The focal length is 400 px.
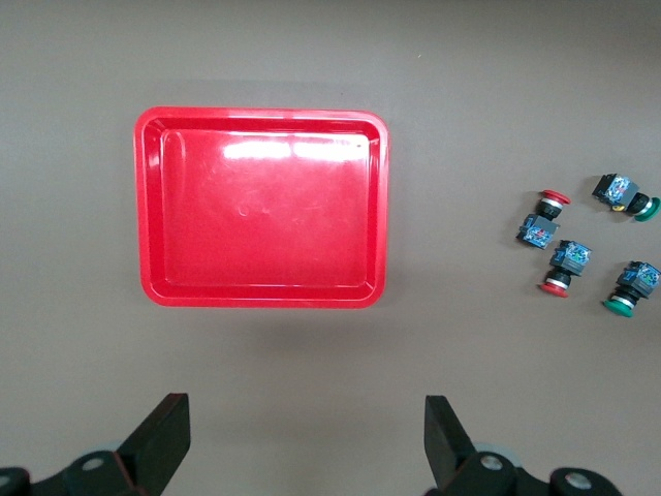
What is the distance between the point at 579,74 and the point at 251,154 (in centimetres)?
46.6

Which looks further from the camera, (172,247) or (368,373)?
(368,373)

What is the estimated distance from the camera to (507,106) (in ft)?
1.805

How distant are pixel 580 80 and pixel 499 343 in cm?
39.0

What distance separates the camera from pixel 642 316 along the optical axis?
1.970 ft

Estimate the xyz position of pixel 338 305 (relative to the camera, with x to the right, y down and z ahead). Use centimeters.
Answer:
(0.6, 7.2, 54.9)

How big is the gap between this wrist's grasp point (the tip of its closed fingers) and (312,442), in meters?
0.501

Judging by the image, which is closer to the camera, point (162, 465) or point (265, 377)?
point (162, 465)

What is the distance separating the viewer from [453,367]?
0.599 m

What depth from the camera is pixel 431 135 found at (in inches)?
21.75

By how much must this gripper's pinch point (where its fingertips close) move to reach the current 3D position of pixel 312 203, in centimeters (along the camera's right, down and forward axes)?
(-1.9, -13.1, 39.4)

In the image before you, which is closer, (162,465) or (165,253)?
(162,465)

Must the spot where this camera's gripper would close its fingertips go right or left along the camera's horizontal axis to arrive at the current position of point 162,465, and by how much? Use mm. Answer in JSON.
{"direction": "left", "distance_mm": 45}

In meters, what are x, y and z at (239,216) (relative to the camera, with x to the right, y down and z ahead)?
(-0.132, -0.050, 0.557)

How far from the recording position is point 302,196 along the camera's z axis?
556 mm

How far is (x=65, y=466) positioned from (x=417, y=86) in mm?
761

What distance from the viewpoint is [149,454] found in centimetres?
11.7

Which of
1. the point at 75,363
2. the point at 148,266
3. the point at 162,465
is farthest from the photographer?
the point at 75,363

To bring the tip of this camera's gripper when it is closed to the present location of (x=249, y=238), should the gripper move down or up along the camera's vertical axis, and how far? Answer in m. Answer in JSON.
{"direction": "up", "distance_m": 0.082}

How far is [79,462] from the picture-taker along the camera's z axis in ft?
0.341

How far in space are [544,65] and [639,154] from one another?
0.189 meters

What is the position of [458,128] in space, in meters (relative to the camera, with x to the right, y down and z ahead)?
(0.172, -0.171, 0.552)

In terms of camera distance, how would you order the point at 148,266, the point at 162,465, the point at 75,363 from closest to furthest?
the point at 162,465
the point at 148,266
the point at 75,363

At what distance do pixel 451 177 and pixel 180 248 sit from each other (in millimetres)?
394

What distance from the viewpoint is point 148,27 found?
52.1cm

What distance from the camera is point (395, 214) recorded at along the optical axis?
1.857 ft

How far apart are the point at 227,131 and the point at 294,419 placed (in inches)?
16.86
